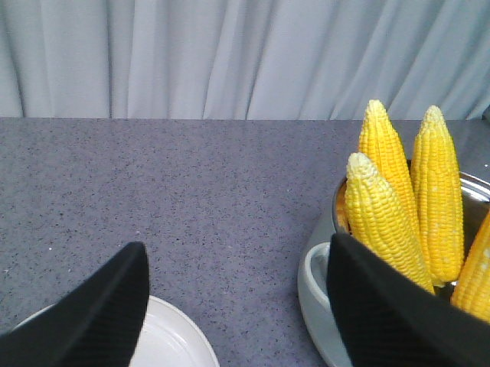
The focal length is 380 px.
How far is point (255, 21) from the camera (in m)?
0.615
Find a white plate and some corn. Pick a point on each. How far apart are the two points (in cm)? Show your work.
White plate: pixel (171, 340), depth ≈ 34.8 cm
Corn: pixel (434, 170), depth ≈ 38.7 cm
Difference in the image plane ≈ 30.1 cm
Depth difference = 38.7 − 34.8 = 3.9 cm
Straight-line distance = √(difference in the image plane² + depth difference²) = √(30.1² + 3.9²) = 30.4 cm
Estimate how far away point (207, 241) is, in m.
0.468
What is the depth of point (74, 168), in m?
0.531
